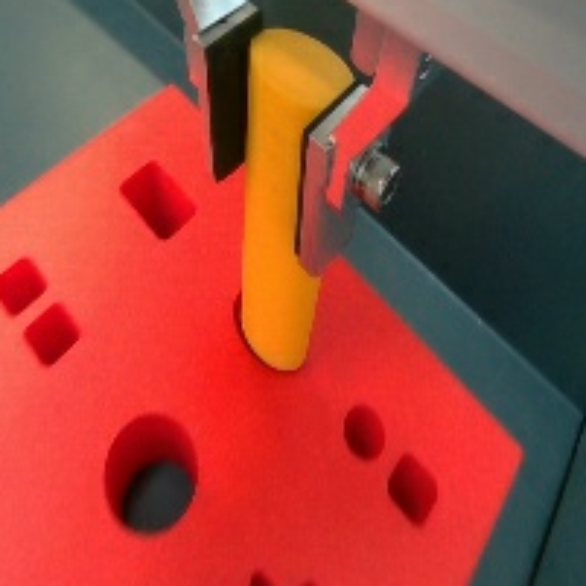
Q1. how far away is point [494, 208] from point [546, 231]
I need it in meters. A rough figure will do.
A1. 0.03

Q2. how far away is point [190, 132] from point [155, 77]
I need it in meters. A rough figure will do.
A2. 0.11

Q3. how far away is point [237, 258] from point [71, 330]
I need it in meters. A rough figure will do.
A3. 0.08

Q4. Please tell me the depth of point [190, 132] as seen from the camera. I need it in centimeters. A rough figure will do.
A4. 24

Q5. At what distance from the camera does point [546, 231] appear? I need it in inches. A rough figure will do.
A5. 10

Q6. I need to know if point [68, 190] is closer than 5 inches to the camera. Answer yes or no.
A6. No

